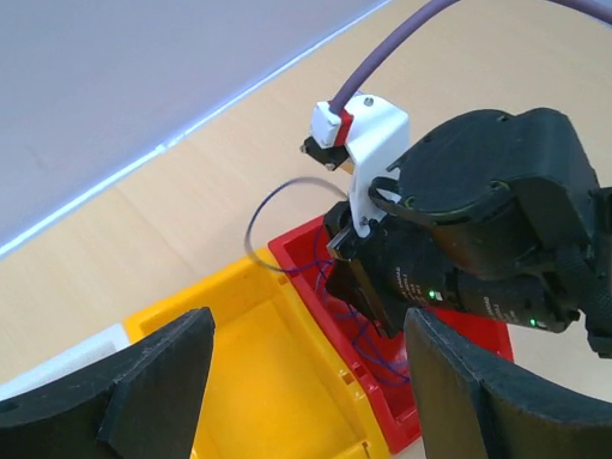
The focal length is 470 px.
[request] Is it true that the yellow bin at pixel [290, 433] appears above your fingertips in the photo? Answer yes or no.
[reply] no
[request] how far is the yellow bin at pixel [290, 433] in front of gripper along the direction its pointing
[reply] ~5.0 cm
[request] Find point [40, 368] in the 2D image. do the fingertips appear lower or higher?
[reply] higher
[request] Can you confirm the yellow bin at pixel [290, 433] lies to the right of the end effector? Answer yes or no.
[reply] no
